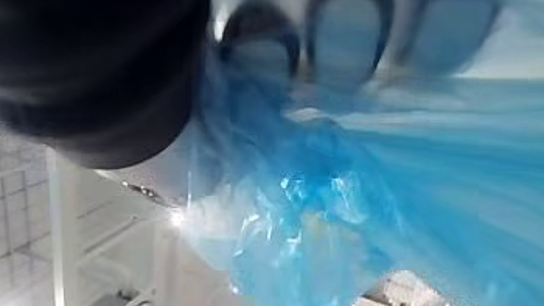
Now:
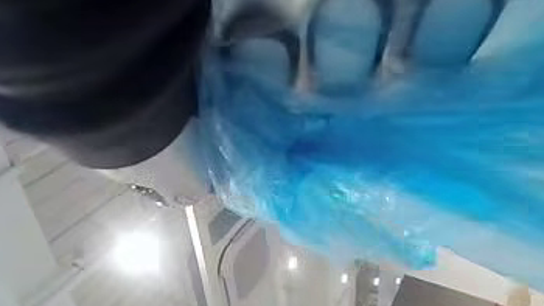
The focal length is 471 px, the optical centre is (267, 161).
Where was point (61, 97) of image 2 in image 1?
on the gripper
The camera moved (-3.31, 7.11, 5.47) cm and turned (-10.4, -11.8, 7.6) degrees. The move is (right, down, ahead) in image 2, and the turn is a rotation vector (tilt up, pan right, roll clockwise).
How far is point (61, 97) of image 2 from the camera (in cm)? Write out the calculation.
In image 1: it moves with the camera, so can't triangulate
Estimated depth ~ 6.1 cm
